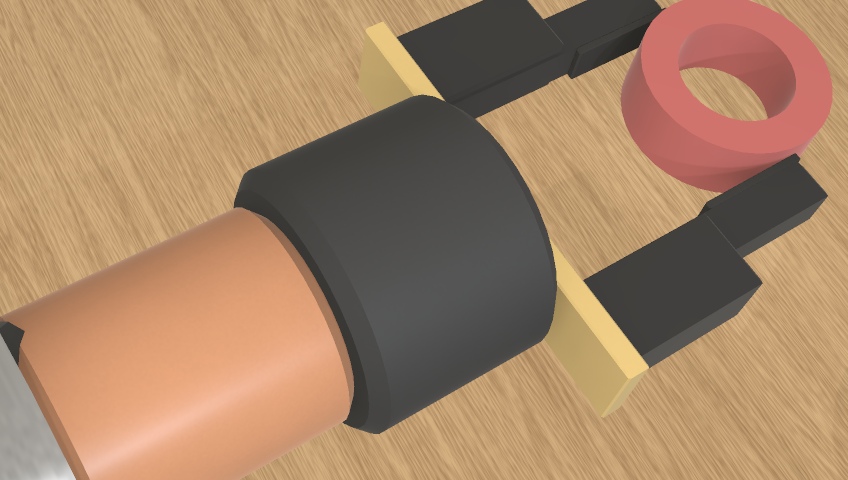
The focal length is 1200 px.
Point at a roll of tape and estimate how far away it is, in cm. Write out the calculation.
Location: (740, 53)
Endpoints: (637, 51), (812, 138)
Size in the image = sqrt((812 - 637)^2 + (138 - 51)^2) = 195 px
True size: about 5.0 cm
Depth = focal length * true size / size in the image = 1200 * 5.0 / 195 = 30.8 cm
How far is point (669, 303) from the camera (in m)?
0.276
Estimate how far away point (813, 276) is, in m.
1.445
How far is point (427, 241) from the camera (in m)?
0.249
